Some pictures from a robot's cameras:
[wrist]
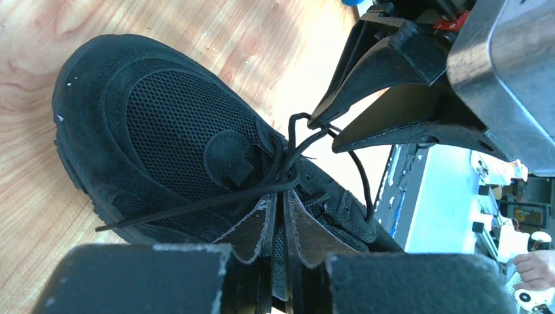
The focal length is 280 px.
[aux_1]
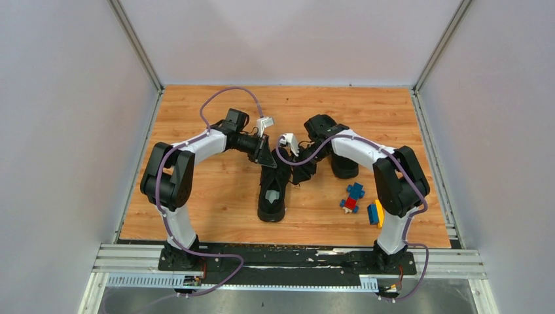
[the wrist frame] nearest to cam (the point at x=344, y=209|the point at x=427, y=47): The point at x=427, y=47
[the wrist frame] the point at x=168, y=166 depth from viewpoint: 12.9 centimetres
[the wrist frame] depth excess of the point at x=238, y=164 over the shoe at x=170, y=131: 2.0 centimetres
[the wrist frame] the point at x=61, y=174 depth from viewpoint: 15.0 centimetres
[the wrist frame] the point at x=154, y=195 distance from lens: 13.0 centimetres
